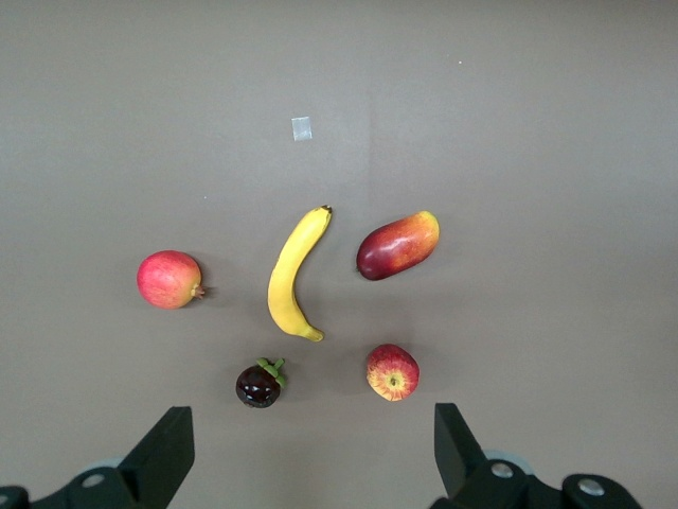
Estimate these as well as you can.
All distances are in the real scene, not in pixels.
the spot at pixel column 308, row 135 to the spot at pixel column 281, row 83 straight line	7.6cm
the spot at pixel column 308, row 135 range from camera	55.3cm
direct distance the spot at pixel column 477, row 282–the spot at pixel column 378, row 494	36.2cm
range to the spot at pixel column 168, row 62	53.9cm
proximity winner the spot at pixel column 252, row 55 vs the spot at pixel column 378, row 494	the spot at pixel column 252, row 55
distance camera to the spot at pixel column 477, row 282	58.3cm
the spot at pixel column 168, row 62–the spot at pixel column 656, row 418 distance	86.5cm
